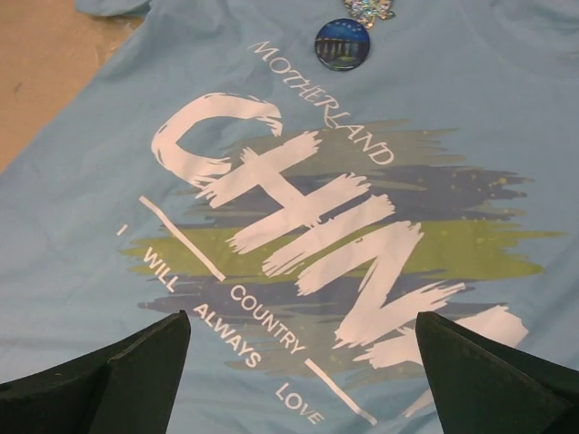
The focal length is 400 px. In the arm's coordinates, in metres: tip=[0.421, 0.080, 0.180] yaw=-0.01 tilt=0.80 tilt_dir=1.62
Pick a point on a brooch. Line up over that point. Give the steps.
Brooch: pixel (343, 43)
Going straight down, the gripper lands at: (316, 279)
Offset right in the image ≈ 0.022 m
Offset up in the image ≈ 0.188 m
Image right, in the arm's axes = (cos(yaw), sin(yaw)) = (cos(-0.01), sin(-0.01)) = (1.000, -0.010)
Image up, in the arm's axes = (-sin(yaw), cos(yaw)) = (0.010, 1.000)
Move = offset right × image right + offset up × image up = 0.022 × (1.000, -0.010) + 0.188 × (0.010, 1.000) = (0.024, 0.188) m
Goal = tip + move = (0.421, 0.080) + (0.024, 0.188) = (0.445, 0.268) m
Distance to move = √(0.024² + 0.188²) = 0.190 m
Lined up before moving (within 0.02 m)? 0.190 ≥ 0.02, so no
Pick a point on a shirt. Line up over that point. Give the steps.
Shirt: pixel (44, 261)
Going straight down, the gripper lands at: (316, 279)
Offset right in the image ≈ -0.226 m
Offset up in the image ≈ 0.014 m
Image right, in the arm's axes = (cos(yaw), sin(yaw)) = (cos(-0.01), sin(-0.01)) = (1.000, -0.010)
Image up, in the arm's axes = (-sin(yaw), cos(yaw)) = (0.010, 1.000)
Move = offset right × image right + offset up × image up = -0.226 × (1.000, -0.010) + 0.014 × (0.010, 1.000) = (-0.226, 0.016) m
Goal = tip + move = (0.421, 0.080) + (-0.226, 0.016) = (0.195, 0.096) m
Distance to move = √((-0.226)² + 0.016²) = 0.227 m
Lined up before moving (within 0.02 m)? 0.227 ≥ 0.02, so no
